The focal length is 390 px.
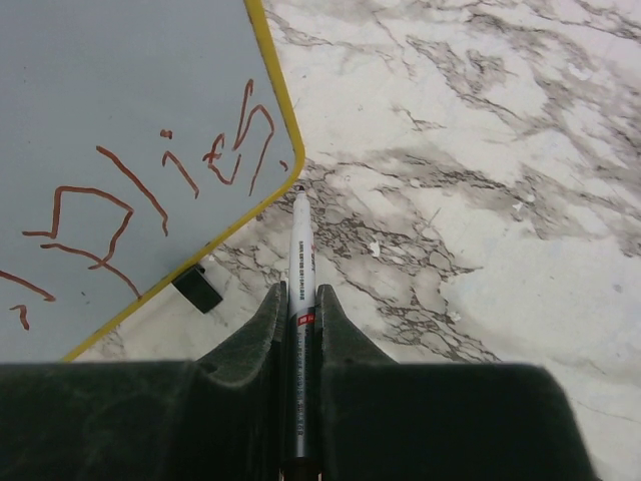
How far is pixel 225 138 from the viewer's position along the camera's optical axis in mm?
160

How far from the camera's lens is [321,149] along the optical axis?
239 mm

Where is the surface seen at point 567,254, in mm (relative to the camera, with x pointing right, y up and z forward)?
(134, -6, 214)

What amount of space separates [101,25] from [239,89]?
0.051 metres

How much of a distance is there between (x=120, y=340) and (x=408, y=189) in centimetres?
17.9

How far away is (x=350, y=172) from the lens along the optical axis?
0.234m

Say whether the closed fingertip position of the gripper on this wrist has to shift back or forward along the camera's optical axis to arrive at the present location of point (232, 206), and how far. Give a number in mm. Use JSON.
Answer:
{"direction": "forward", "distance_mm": 43}

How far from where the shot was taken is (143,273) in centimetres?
18.3

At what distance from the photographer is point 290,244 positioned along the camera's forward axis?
0.161 m

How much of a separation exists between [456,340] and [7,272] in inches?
7.68

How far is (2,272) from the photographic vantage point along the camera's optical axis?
5.34 inches

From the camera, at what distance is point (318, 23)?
0.271m

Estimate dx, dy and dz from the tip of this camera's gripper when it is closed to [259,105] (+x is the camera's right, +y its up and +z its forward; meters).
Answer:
(-0.020, 0.076, 0.011)

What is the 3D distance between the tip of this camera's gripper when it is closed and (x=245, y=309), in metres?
0.072

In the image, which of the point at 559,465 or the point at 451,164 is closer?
the point at 559,465

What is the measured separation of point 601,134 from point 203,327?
259mm

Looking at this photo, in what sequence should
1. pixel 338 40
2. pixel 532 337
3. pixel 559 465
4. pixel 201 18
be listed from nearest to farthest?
pixel 559 465 → pixel 201 18 → pixel 532 337 → pixel 338 40

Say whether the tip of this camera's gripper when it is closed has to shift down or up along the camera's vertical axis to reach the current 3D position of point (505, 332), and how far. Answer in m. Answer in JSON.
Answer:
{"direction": "down", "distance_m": 0.026}

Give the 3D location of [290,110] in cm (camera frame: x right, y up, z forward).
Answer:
(-1.4, 5.8, 17.2)

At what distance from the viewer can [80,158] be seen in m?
0.127

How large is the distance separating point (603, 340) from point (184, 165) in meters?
0.219

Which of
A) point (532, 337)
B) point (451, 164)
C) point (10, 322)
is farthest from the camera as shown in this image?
point (451, 164)

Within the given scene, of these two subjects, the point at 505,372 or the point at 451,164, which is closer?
the point at 505,372

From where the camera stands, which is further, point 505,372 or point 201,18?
point 201,18

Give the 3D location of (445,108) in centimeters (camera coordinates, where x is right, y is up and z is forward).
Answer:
(7.6, 8.5, 24.6)

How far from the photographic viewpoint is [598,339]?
0.199 metres

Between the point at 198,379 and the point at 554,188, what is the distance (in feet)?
0.791
